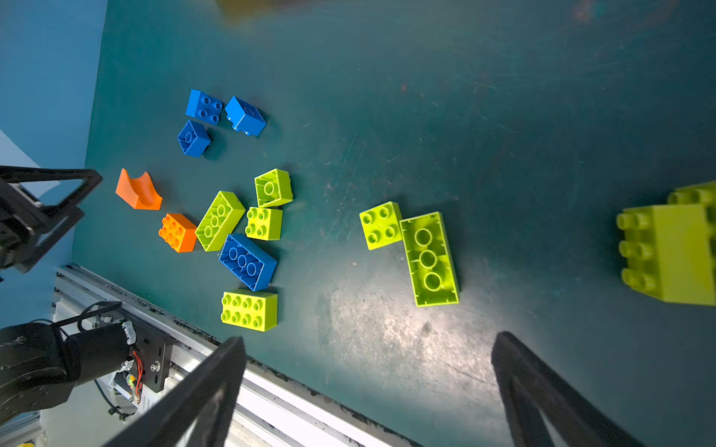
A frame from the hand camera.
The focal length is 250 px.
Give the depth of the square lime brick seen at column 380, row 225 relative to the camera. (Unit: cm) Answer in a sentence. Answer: The distance from the camera to the square lime brick seen at column 380, row 225 is 21.5cm.
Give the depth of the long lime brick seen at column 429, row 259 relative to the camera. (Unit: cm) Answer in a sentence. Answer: The distance from the camera to the long lime brick seen at column 429, row 259 is 20.0cm.
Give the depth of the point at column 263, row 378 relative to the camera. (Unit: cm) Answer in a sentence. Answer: The distance from the camera to the point at column 263, row 378 is 27.5cm.
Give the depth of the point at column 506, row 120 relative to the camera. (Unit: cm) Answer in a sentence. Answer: The distance from the camera to the point at column 506, row 120 is 19.8cm.
